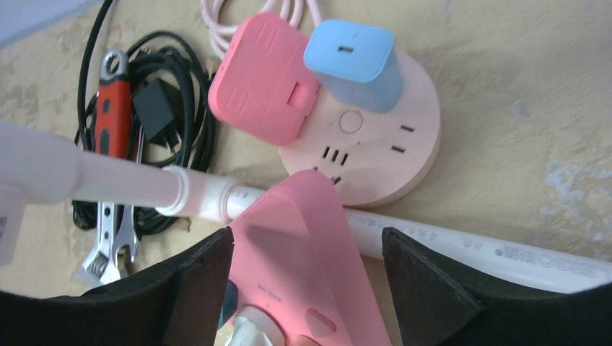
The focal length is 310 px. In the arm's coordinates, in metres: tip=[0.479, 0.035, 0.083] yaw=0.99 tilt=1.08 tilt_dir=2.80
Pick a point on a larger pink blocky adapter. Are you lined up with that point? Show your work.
Larger pink blocky adapter: at (263, 76)
Going straight down, the gripper lands at: (307, 232)
Offset right in the image ≈ -0.024 m
Offset up in the image ≈ 0.084 m
Image right, in the arm's axes = (cos(yaw), sin(yaw)) = (cos(0.99), sin(0.99)) = (0.549, 0.836)
Image up, in the arm's axes = (-sin(yaw), cos(yaw)) = (-0.836, 0.549)
Move = offset right × image right + offset up × image up = -0.024 × (0.549, 0.836) + 0.084 × (-0.836, 0.549) = (-0.083, 0.026) m
New position = tip + move = (0.479, 0.035) + (-0.083, 0.026) = (0.396, 0.061) m
Distance to move = √((-0.083)² + 0.026²) = 0.087 m
Lined up (within 0.02 m)? 0.087 ≥ 0.02, so no
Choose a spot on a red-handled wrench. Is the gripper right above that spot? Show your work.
Red-handled wrench: at (112, 108)
Going straight down, the gripper lands at: (307, 232)
Offset right in the image ≈ -0.203 m
Offset up in the image ≈ 0.113 m
Image right, in the arm's axes = (cos(yaw), sin(yaw)) = (cos(0.99), sin(0.99)) = (0.549, 0.836)
Image up, in the arm's axes = (-sin(yaw), cos(yaw)) = (-0.836, 0.549)
Move = offset right × image right + offset up × image up = -0.203 × (0.549, 0.836) + 0.113 × (-0.836, 0.549) = (-0.206, -0.108) m
New position = tip + move = (0.479, 0.035) + (-0.206, -0.108) = (0.273, -0.073) m
Distance to move = √((-0.206)² + (-0.108)²) = 0.233 m
Lined up (within 0.02 m)? 0.233 ≥ 0.02, so no
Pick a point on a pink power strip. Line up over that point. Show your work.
Pink power strip: at (317, 288)
Going straight down, the gripper lands at: (307, 232)
Offset right in the image ≈ 0.003 m
Offset up in the image ≈ -0.025 m
Image right, in the arm's axes = (cos(yaw), sin(yaw)) = (cos(0.99), sin(0.99)) = (0.549, 0.836)
Image up, in the arm's axes = (-sin(yaw), cos(yaw)) = (-0.836, 0.549)
Move = offset right × image right + offset up × image up = 0.003 × (0.549, 0.836) + (-0.025) × (-0.836, 0.549) = (0.023, -0.011) m
New position = tip + move = (0.479, 0.035) + (0.023, -0.011) = (0.502, 0.024) m
Distance to move = √(0.023² + (-0.011)²) = 0.025 m
Already lined up (within 0.02 m)? 0.025 ≥ 0.02, so no
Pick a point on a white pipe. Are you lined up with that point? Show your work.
White pipe: at (448, 241)
Going straight down, the gripper lands at: (307, 232)
Offset right in the image ≈ 0.061 m
Offset up in the image ≈ -0.004 m
Image right, in the arm's axes = (cos(yaw), sin(yaw)) = (cos(0.99), sin(0.99)) = (0.549, 0.836)
Image up, in the arm's axes = (-sin(yaw), cos(yaw)) = (-0.836, 0.549)
Move = offset right × image right + offset up × image up = 0.061 × (0.549, 0.836) + (-0.004) × (-0.836, 0.549) = (0.037, 0.049) m
New position = tip + move = (0.479, 0.035) + (0.037, 0.049) = (0.516, 0.084) m
Distance to move = √(0.037² + 0.049²) = 0.061 m
Lined up (within 0.02 m)? 0.061 ≥ 0.02, so no
